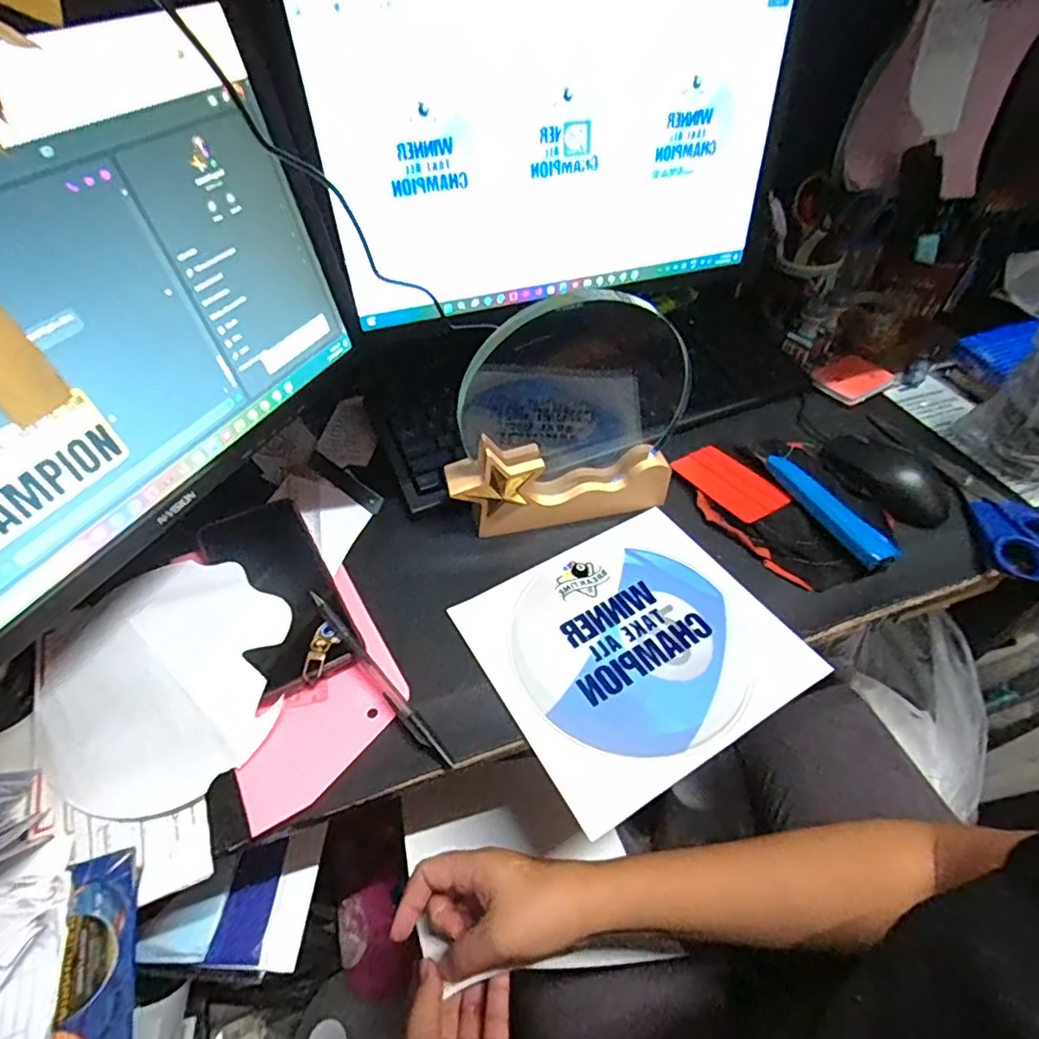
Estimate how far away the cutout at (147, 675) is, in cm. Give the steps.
Edge pixels: (164, 565), (164, 814)
Actual span ≈ 17.0 cm
Apparent span = 814 - 565 = 249 px
Focal length ≈ 570 px
Depth = focal length * actual span / apparent span = 570 * 17.0 / 249 = 38.9 cm
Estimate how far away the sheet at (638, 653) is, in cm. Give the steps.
Edge pixels: (572, 814), (822, 657)
Actual span ≈ 22.0 cm
Apparent span = sqrt((822 - 572)^2 + (814 - 657)^2) = 295 px
Depth = focal length * actual span / apparent span = 570 * 22.0 / 295 = 42.5 cm
